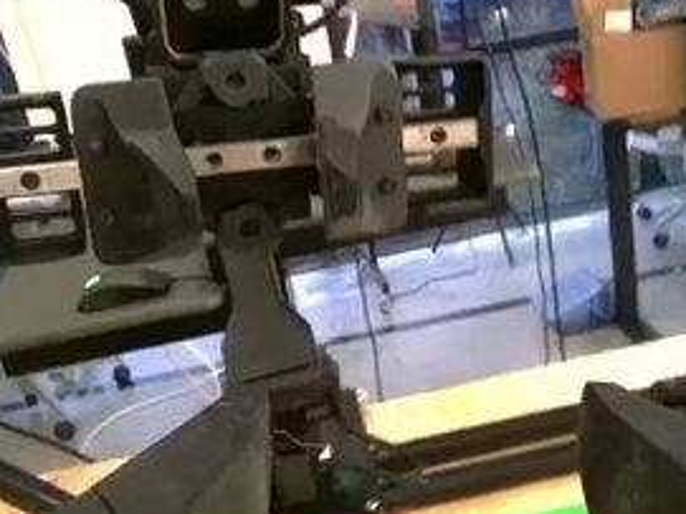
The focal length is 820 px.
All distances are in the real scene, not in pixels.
<question>Between pixel (449,370) and pixel (487,153), what's the distance?</question>
<answer>8.0 feet.</answer>
<question>Say how far pixel (621,173) is from pixel (289,487).</question>
<answer>7.1 feet.</answer>
<question>Say the depth of pixel (641,112).</question>
<answer>7.3 feet.</answer>
<question>Can you see whether pixel (289,487) or pixel (449,370) is farther from the camera?</question>
<answer>Pixel (449,370).</answer>
<question>How far are pixel (525,289) and pixel (641,112) from each other?</question>
<answer>3.6 feet.</answer>
<question>Camera-to-pixel (525,289) range?</question>
<answer>10.4 feet.</answer>
<question>Is pixel (512,229) farther from the camera than pixel (487,153), or is it the other way around?</question>
<answer>Pixel (512,229).</answer>
